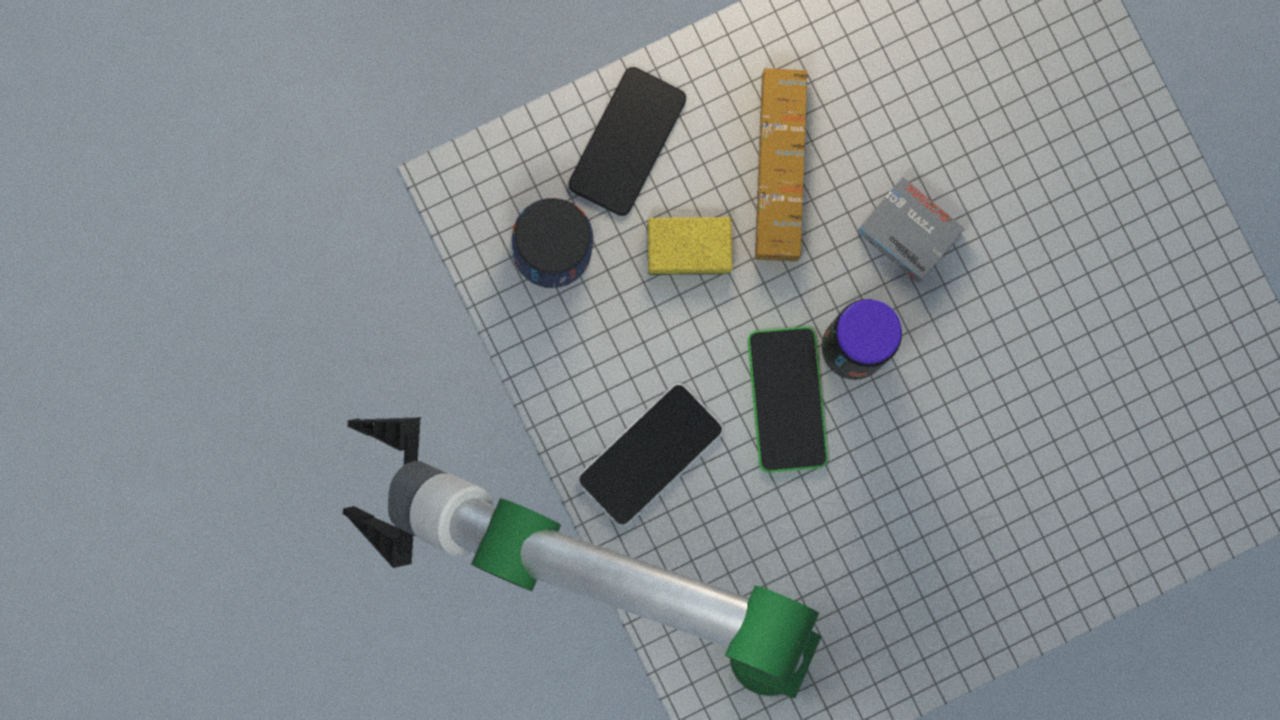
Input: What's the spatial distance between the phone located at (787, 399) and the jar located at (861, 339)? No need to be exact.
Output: 16 centimetres
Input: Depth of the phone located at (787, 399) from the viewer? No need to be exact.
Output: I'd say 307 centimetres.
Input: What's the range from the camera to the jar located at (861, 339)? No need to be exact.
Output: Roughly 294 centimetres from the viewpoint.
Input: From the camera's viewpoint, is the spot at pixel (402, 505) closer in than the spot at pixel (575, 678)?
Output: yes
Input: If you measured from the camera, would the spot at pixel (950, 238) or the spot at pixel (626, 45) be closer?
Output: The spot at pixel (950, 238) is closer to the camera.
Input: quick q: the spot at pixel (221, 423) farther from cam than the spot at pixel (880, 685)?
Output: yes
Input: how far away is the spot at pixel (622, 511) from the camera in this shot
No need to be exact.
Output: Depth: 305 centimetres.
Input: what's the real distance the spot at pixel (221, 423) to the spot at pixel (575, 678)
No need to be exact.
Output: About 59 centimetres.
